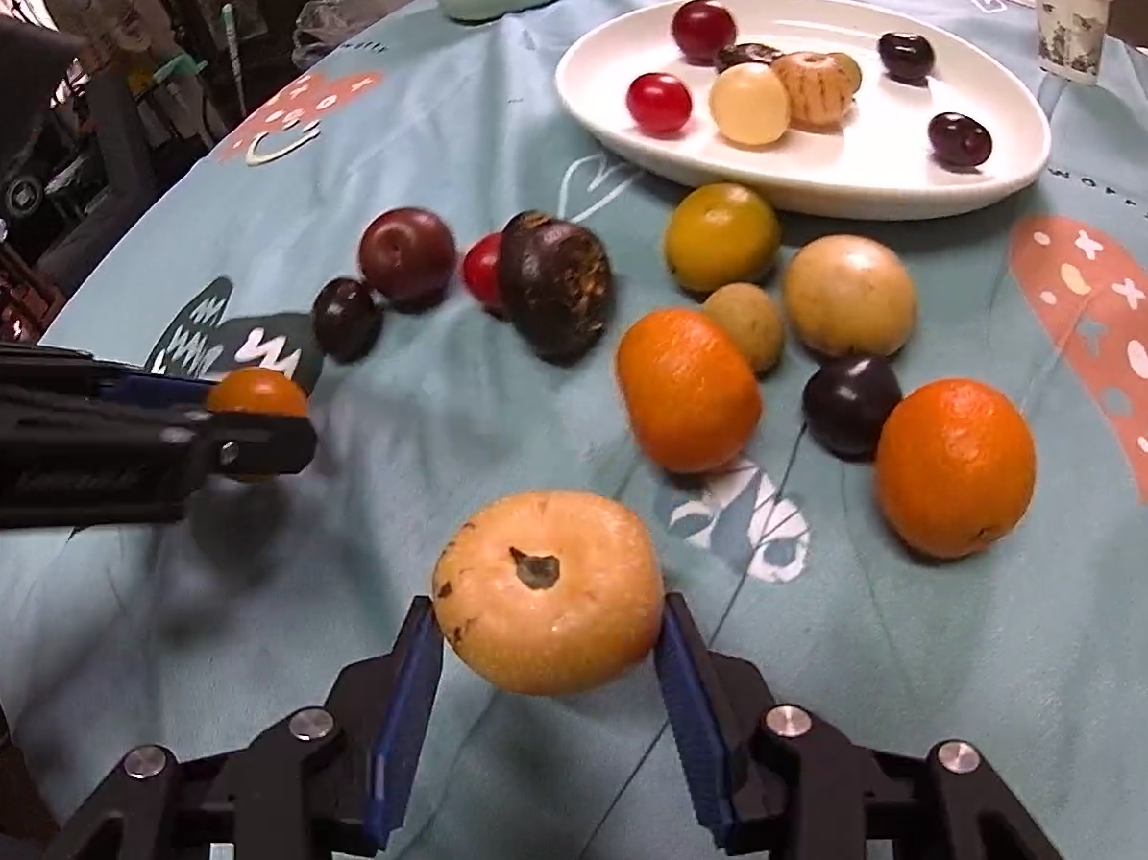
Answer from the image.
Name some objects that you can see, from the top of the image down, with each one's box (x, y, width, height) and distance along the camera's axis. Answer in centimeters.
1. small brown round fruit: [770, 52, 85, 77]; 20.6 cm
2. pale yellow round fruit: [709, 63, 83, 84]; 21.2 cm
3. red cherry tomato: [626, 73, 67, 62]; 22.9 cm
4. pale yellow round fruit: [663, 182, 119, 112]; 17.8 cm
5. small brown round fruit: [359, 207, 98, 100]; 20.8 cm
6. small brown round fruit: [497, 211, 117, 152]; 17.8 cm
7. red cherry tomato: [462, 232, 40, 81]; 20.3 cm
8. pale yellow round fruit: [781, 235, 136, 122]; 15.5 cm
9. pale yellow round fruit: [703, 282, 81, 93]; 16.8 cm
10. small brown round fruit: [432, 490, 232, 205]; 10.6 cm

